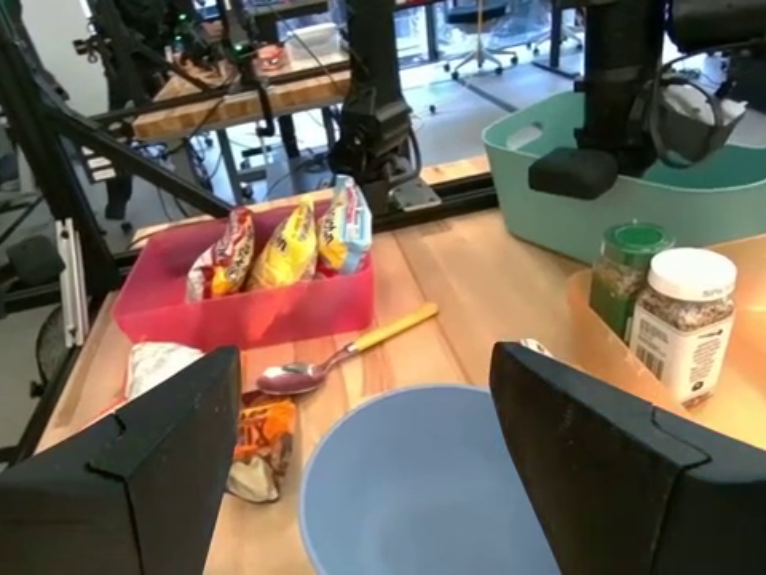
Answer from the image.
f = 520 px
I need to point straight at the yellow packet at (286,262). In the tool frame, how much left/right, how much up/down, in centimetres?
left: 5.0 / down: 9.6

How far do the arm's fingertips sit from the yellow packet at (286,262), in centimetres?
37.9

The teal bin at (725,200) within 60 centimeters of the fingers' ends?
Yes

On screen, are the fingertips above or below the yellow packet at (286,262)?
Below

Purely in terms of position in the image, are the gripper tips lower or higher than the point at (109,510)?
Higher

